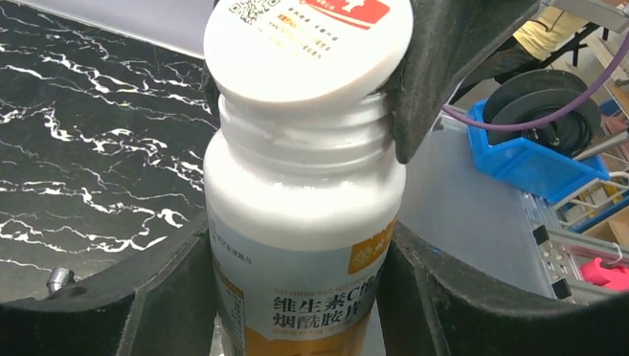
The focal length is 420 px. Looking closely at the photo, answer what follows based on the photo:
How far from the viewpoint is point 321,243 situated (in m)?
0.09

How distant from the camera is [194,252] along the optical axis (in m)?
0.10

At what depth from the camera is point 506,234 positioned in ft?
2.51

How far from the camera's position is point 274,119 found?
0.07 metres

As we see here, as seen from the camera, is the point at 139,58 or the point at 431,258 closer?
the point at 431,258

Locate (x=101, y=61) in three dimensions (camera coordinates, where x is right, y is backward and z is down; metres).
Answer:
(-0.342, -0.647, -0.187)

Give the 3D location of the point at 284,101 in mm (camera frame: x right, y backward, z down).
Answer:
(-5, -69, -13)

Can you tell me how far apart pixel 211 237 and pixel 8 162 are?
1.717 feet

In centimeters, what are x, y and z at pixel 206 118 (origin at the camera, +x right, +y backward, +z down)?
(-17.4, -65.9, -9.6)

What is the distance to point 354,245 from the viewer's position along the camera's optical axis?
0.09 meters

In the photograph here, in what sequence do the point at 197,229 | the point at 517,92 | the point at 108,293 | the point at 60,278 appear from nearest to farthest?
the point at 108,293, the point at 197,229, the point at 60,278, the point at 517,92

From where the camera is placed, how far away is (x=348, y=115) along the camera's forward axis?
75mm

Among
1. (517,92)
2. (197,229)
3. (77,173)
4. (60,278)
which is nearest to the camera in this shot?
(197,229)

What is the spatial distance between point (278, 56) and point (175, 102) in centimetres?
62.8

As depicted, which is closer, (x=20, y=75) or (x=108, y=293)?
(x=108, y=293)

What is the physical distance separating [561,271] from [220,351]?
2.036 ft

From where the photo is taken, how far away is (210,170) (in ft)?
0.30

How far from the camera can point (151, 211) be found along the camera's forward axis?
1.731 ft

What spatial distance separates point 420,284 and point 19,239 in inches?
19.79

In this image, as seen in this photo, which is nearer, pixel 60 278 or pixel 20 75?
pixel 60 278

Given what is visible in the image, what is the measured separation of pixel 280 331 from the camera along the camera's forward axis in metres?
0.11

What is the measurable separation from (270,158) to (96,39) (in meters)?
0.72

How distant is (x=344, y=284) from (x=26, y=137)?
0.57 m
